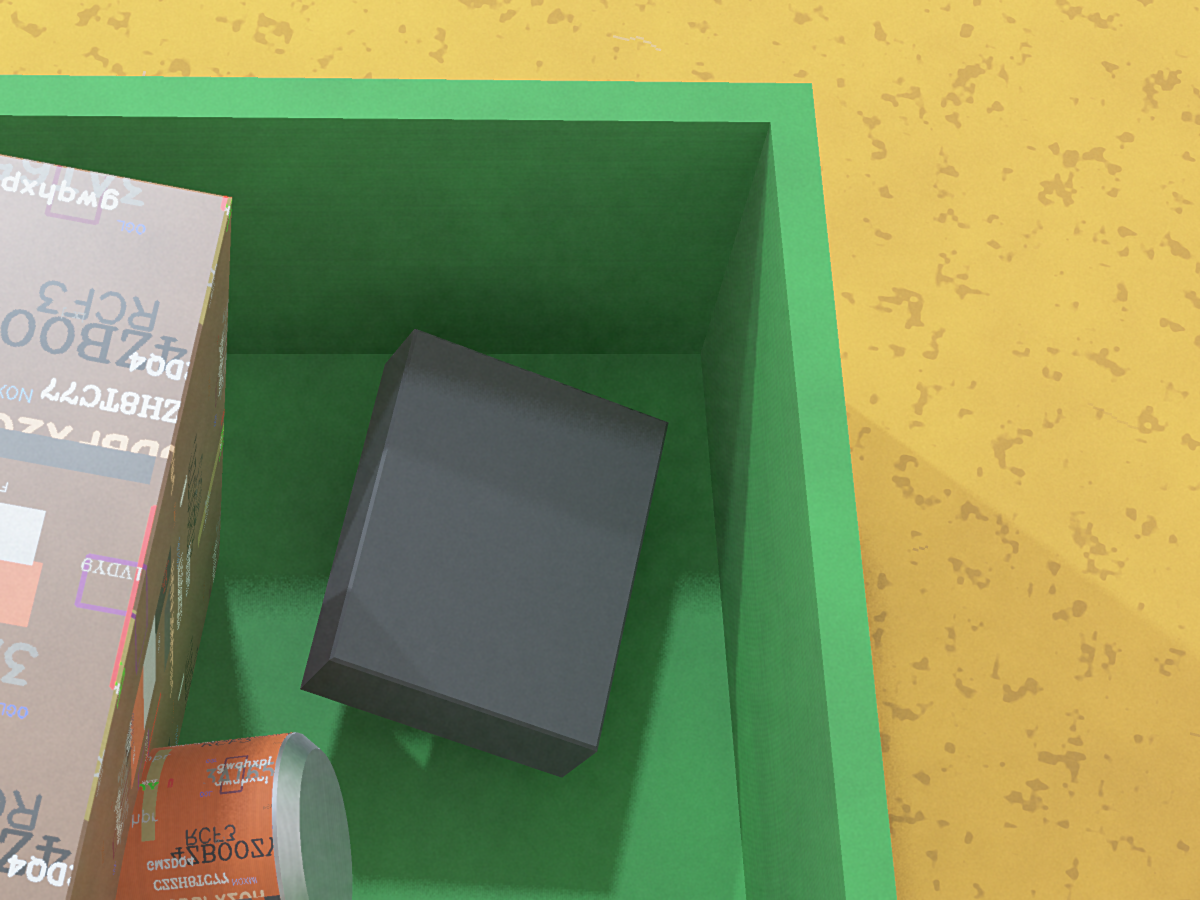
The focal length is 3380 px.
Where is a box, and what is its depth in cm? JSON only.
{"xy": [487, 556], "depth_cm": 81.6}
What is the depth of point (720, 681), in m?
0.862
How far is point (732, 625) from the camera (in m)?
0.855
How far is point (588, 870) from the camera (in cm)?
83.5
